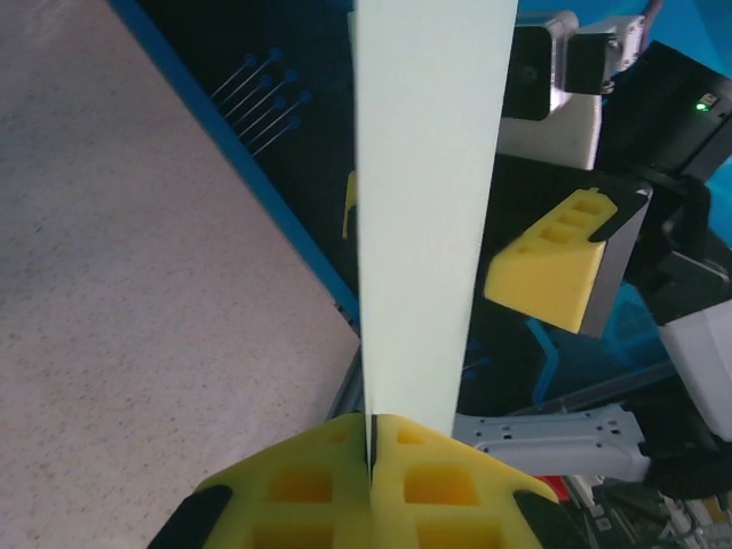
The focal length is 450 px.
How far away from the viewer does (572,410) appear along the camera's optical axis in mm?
743

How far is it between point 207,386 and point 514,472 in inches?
17.21

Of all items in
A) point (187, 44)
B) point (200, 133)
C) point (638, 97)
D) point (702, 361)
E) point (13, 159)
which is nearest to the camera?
point (638, 97)

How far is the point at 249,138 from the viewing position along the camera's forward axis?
0.73 meters

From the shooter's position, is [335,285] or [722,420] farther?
[335,285]

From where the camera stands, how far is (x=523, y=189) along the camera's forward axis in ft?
0.71

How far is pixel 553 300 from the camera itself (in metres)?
0.15

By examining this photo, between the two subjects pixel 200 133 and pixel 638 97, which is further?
pixel 200 133

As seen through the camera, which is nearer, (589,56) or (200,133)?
(589,56)

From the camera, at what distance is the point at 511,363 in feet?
2.56

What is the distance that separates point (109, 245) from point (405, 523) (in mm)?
464

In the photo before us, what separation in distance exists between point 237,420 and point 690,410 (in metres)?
0.45

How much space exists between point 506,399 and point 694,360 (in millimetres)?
516

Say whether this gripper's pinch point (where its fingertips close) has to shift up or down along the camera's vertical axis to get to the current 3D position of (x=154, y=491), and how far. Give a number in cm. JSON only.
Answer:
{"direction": "down", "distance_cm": 14.5}

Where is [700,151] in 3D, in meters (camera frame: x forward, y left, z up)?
(0.240, -0.183, 0.067)

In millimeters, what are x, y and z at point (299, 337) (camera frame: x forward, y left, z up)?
(610, 91, -88)

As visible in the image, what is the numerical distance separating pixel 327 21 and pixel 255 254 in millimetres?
352

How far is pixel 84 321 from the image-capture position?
38.1 cm

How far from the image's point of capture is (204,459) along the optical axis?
1.353 ft

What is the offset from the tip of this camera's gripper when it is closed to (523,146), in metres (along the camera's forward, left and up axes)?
(0.122, -0.075, 0.096)

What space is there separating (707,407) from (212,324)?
1.549 ft

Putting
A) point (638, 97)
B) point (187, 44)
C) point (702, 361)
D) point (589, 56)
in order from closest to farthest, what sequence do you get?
point (589, 56) < point (638, 97) < point (702, 361) < point (187, 44)

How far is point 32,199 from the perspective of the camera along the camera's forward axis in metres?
0.39

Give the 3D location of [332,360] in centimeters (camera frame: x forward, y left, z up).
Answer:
(64.8, 4.9, -12.6)

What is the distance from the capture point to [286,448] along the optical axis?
0.240 feet

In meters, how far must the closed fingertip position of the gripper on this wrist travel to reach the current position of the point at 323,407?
0.51

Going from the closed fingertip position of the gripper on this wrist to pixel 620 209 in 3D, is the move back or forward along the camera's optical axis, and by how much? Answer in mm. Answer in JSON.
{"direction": "forward", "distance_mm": 68}
